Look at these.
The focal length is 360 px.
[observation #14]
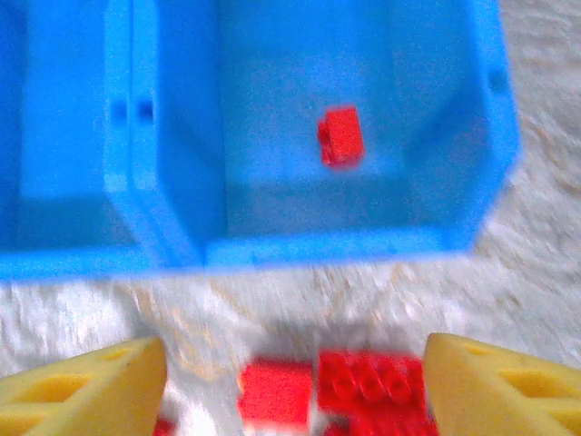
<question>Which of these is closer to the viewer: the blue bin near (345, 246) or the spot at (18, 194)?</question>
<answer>Going with the blue bin near (345, 246).</answer>
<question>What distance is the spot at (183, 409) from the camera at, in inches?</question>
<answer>Maybe 9 inches.</answer>
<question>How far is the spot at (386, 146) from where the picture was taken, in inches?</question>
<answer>Somewhere near 10 inches.</answer>
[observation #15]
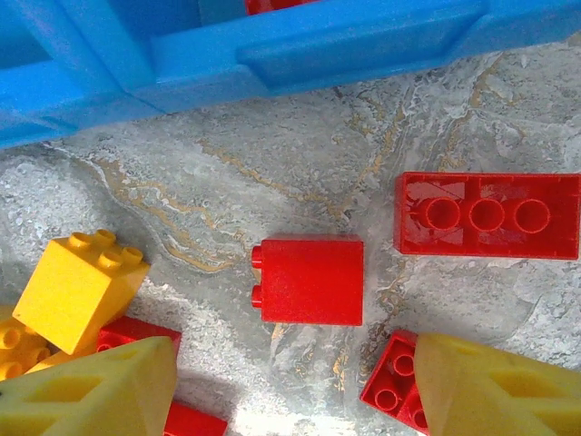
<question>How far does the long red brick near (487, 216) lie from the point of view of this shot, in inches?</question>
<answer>Roughly 5 inches from the viewpoint.</answer>
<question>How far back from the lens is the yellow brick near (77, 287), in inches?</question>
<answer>Somewhere near 6 inches.</answer>
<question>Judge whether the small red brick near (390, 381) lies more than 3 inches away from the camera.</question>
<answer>Yep.</answer>
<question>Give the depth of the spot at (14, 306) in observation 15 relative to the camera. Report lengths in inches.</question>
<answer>The camera is 7 inches from the spot at (14, 306) in observation 15.</answer>
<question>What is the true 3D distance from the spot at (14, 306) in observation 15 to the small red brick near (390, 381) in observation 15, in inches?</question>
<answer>It comes to 7 inches.</answer>
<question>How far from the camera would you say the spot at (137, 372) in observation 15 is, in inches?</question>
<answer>About 3 inches.</answer>
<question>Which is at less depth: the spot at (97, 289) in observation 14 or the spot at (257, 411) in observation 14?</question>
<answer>Should be the spot at (257, 411) in observation 14.</answer>
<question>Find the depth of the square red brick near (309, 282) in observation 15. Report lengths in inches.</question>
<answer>I'd estimate 5 inches.</answer>
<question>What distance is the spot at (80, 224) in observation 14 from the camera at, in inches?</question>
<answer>10 inches or so.</answer>
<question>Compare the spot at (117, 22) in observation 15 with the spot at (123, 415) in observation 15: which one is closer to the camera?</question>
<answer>the spot at (123, 415) in observation 15</answer>
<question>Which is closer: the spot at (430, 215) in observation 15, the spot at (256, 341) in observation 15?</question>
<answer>It's the spot at (430, 215) in observation 15.</answer>
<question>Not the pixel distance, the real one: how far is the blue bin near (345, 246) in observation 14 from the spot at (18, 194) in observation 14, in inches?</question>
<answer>Approximately 9 inches.</answer>
